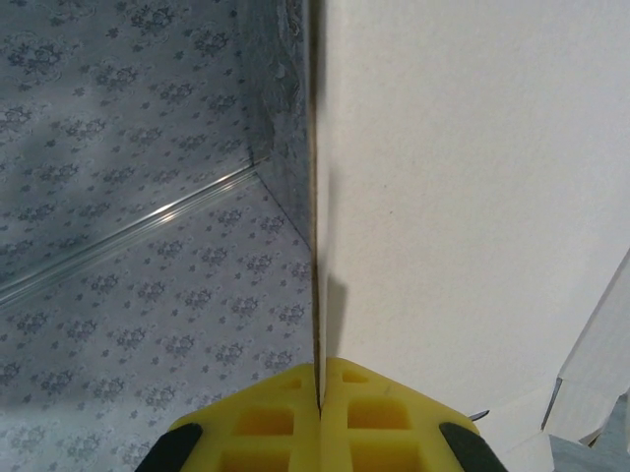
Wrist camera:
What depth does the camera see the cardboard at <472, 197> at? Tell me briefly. Maybe 9.4 centimeters.
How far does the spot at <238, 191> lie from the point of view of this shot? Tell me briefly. 80.2 centimeters or so.
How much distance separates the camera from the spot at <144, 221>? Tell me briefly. 74.1 centimeters from the camera.
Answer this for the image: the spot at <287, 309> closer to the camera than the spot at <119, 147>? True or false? False.
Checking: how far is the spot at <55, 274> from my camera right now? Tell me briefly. 69.6 centimeters, roughly.
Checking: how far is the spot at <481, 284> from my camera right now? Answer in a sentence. It's about 11.2 centimeters away.
